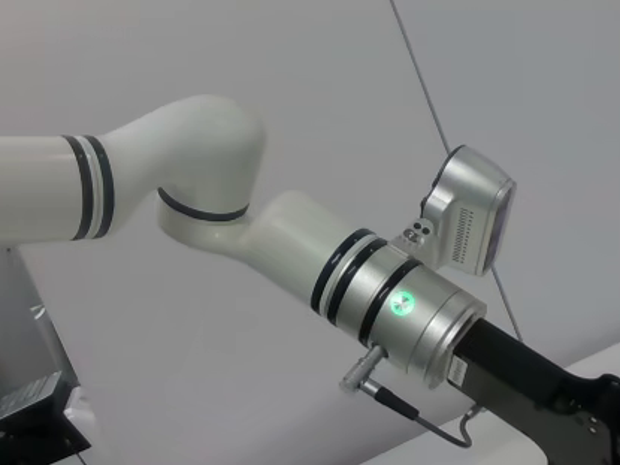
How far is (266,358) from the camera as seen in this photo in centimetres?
84.7

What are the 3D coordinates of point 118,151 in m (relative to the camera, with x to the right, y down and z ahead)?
(-0.107, -0.045, 0.518)

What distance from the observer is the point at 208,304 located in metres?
0.835

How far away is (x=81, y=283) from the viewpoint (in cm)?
81.3

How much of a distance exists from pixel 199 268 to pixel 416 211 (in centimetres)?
21.4

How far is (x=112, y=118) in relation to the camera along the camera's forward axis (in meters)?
0.812

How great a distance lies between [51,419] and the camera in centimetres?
174.6

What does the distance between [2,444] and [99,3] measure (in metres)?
1.160

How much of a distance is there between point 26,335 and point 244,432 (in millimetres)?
3966

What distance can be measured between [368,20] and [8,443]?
4.015ft

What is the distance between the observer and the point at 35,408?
1740mm

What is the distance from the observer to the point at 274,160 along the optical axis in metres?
0.841

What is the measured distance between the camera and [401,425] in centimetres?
87.4

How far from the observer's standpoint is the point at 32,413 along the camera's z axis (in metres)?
1.738

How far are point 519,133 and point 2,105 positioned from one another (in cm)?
47.6

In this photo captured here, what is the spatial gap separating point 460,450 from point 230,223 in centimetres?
34.7

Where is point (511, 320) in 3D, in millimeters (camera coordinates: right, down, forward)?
(202, 88, 897)

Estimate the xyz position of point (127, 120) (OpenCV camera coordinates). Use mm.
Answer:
(-161, -99, 815)
